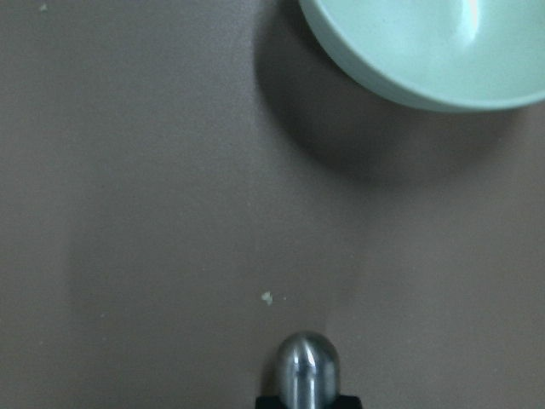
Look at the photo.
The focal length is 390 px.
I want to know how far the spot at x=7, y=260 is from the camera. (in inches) Roughly 6.5 inches from the viewpoint.
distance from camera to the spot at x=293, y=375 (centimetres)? It's about 14.5 centimetres away.
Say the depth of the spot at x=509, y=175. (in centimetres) Around 19.2 centimetres.
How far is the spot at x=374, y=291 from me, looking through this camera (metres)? About 0.182 metres from the camera.
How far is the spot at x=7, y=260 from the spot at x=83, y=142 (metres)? It comes to 0.059 metres.
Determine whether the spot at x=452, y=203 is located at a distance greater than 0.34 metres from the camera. no
